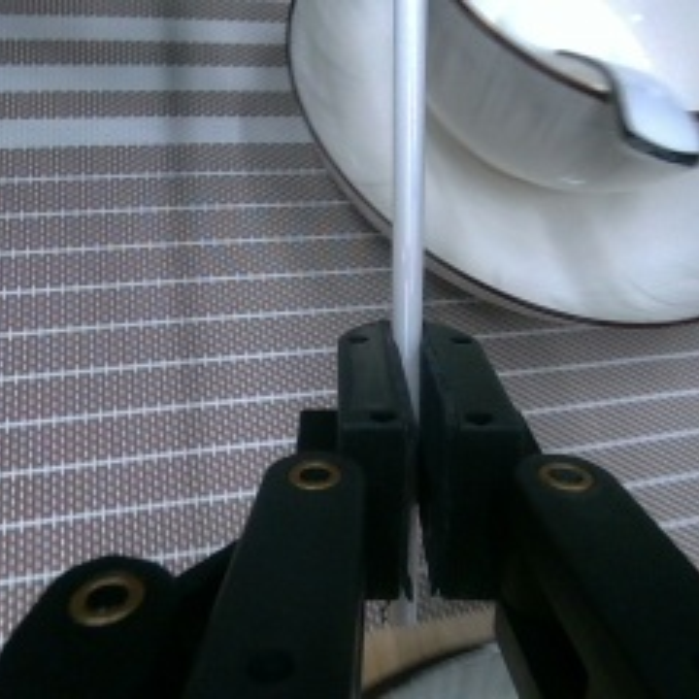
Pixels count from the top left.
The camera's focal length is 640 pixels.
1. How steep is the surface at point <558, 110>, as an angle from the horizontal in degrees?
83
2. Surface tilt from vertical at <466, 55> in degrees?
6
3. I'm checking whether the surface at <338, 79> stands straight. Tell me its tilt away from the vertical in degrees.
55
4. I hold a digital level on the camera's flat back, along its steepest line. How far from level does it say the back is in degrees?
25
